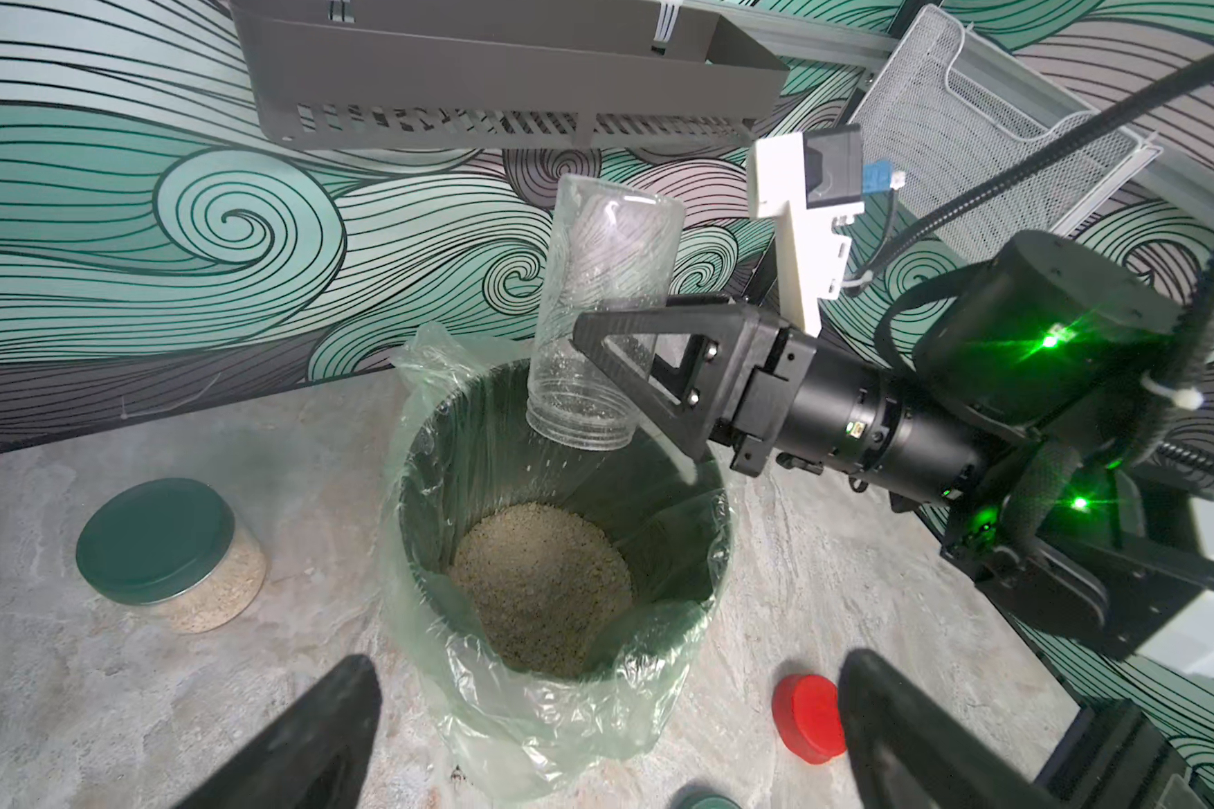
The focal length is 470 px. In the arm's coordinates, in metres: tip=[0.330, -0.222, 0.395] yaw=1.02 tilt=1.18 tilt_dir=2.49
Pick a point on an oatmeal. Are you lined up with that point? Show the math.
Oatmeal: at (542, 590)
Spot straight below the gripper: (523, 755)
Error right in the image: about 0.017 m
Error up in the image: about 0.130 m
Image right, in the arm's axes = (cos(yaw), sin(yaw)) = (cos(1.02), sin(1.02)) = (0.523, 0.852)
Image up, in the arm's axes = (-sin(yaw), cos(yaw)) = (-0.852, 0.523)
Move = error right * image right + error up * image up = 0.017 * (0.523, 0.852) + 0.130 * (-0.852, 0.523) = (-0.102, 0.082) m
Target = tip + move = (0.330, -0.222) + (-0.102, 0.082) = (0.228, -0.140) m
Distance to move = sqrt((-0.102)^2 + 0.082^2) = 0.131 m
Lined up (within 0.02 m)? 0.131 >= 0.02, so no
